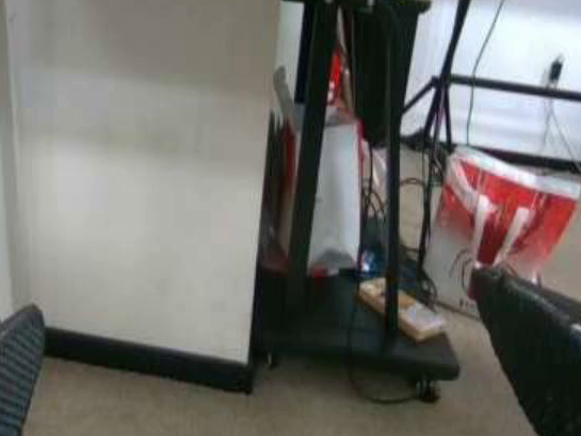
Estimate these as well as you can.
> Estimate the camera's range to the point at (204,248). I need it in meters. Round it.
0.9 metres
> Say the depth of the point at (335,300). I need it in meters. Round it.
1.2 metres
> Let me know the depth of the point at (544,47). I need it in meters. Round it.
2.9 metres
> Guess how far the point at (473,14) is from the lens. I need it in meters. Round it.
2.9 metres
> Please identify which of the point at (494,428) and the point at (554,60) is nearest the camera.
The point at (494,428)
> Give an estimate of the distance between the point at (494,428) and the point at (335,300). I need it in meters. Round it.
0.4 metres
